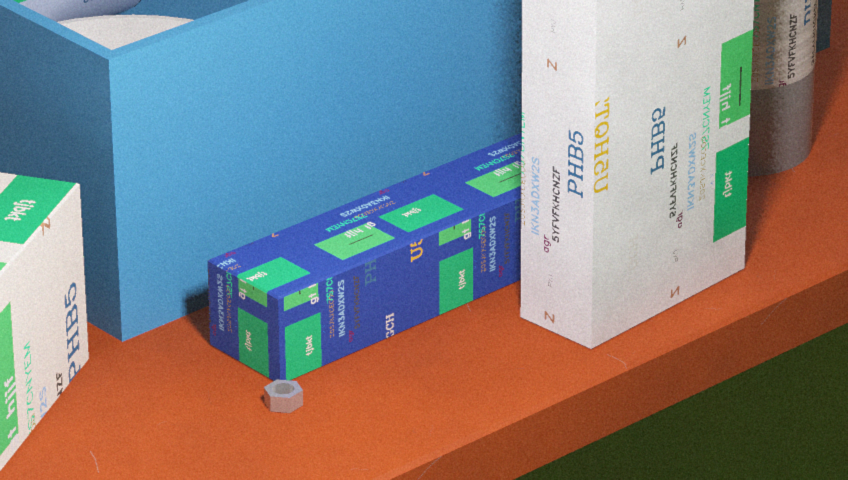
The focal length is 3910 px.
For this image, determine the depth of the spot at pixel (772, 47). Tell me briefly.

Maybe 1.61 m.

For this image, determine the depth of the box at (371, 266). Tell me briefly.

Maybe 1.49 m.

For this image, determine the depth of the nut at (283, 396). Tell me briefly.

Maybe 1.46 m.

